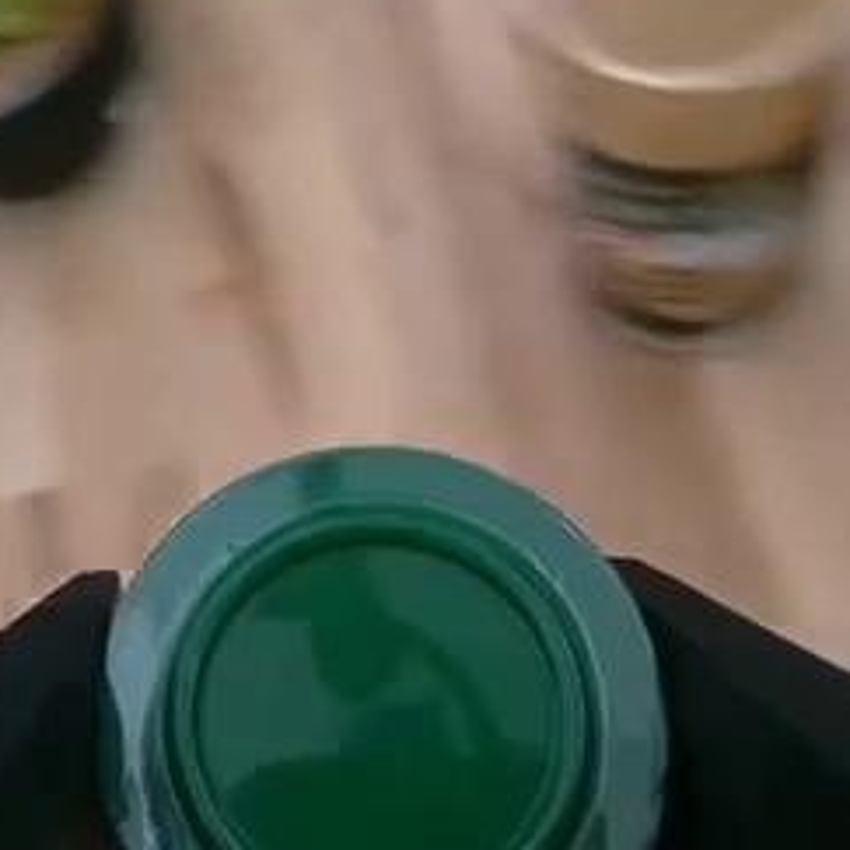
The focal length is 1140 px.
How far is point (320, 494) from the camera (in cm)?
9.2
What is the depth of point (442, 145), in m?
0.321
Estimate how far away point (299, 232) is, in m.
0.324
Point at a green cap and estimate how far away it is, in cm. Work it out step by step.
Position in the image: (383, 743)
Endpoints: (103, 741), (662, 741)
Apparent size = 662 - 103 = 559 px
Actual size ≈ 4.2 cm
Distance from the camera = focal length × actual size / apparent size = 1140 × 4.2 / 559 = 8.6 cm
